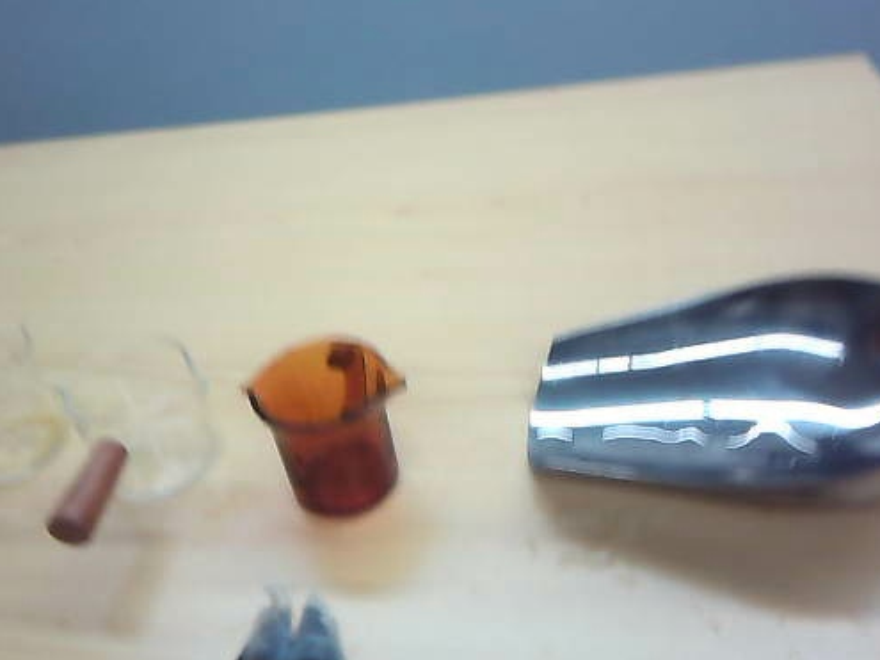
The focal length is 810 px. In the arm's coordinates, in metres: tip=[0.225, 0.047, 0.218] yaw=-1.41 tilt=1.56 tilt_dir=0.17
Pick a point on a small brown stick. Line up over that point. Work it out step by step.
Small brown stick: at (88, 490)
Where the gripper would land: below the picture
Error right in the picture ~ -0.140 m
Error up in the picture ~ 0.179 m
Picture right, in the arm's axes = (cos(yaw), sin(yaw)) = (cos(-1.41), sin(-1.41)) = (0.160, -0.987)
Picture up, in the arm's axes = (-sin(yaw), cos(yaw)) = (0.987, 0.160)
Move = error right * picture right + error up * picture up = -0.140 * (0.160, -0.987) + 0.179 * (0.987, 0.160) = (0.154, 0.167) m
Target = tip + move = (0.225, 0.047) + (0.154, 0.167) = (0.379, 0.214) m
Length of the move = sqrt(0.154**2 + 0.167**2) = 0.227 m
Already lined up (within 0.02 m)? 0.227 >= 0.02, so no
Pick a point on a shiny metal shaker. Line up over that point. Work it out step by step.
Shiny metal shaker: at (735, 392)
Where the gripper would land: below the picture
Error right in the picture ~ 0.133 m
Error up in the picture ~ 0.221 m
Picture right, in the arm's axes = (cos(yaw), sin(yaw)) = (cos(-1.41), sin(-1.41)) = (0.160, -0.987)
Picture up, in the arm's axes = (-sin(yaw), cos(yaw)) = (0.987, 0.160)
Move = error right * picture right + error up * picture up = 0.133 * (0.160, -0.987) + 0.221 * (0.987, 0.160) = (0.239, -0.096) m
Target = tip + move = (0.225, 0.047) + (0.239, -0.096) = (0.464, -0.049) m
Length of the move = sqrt(0.239**2 + (-0.096)**2) = 0.258 m
Already lined up (within 0.02 m)? 0.258 >= 0.02, so no
